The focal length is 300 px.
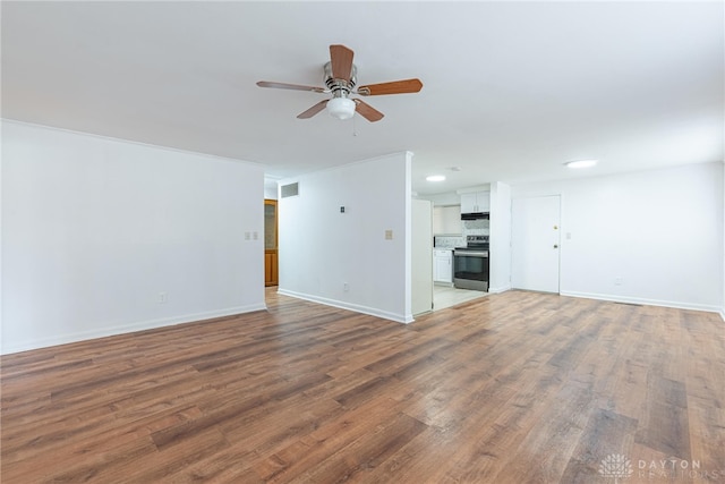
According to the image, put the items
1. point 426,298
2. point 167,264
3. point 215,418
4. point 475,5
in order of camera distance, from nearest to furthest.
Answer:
point 475,5, point 215,418, point 167,264, point 426,298

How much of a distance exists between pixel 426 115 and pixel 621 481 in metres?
2.88

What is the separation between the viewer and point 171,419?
203 centimetres

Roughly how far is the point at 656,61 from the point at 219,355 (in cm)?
431

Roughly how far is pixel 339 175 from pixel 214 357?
10.9ft

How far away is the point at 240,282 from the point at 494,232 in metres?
5.22

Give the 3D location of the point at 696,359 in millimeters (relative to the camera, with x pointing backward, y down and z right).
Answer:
(-2973, 1149, 3253)

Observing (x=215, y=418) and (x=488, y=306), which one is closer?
(x=215, y=418)

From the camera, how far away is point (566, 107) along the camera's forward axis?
9.09 ft

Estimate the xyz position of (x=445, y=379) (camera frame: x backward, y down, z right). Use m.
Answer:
(-2.61, 1.17, 0.71)

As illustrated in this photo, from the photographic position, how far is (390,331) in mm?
3924

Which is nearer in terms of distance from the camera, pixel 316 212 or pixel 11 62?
pixel 11 62

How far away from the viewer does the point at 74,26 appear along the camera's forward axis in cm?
173

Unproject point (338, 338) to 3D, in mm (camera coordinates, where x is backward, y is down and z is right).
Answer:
(-3658, 1155, -292)

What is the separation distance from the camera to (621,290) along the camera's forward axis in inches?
221

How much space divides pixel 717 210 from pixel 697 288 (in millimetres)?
1266

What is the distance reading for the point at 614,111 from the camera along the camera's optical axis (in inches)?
113

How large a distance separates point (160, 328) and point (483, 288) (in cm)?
604

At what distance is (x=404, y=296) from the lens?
4.31 meters

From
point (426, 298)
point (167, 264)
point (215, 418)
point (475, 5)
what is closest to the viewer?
point (475, 5)

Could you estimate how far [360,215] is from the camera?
4.86m

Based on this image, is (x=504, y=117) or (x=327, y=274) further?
(x=327, y=274)

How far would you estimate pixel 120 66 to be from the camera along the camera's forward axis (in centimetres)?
213
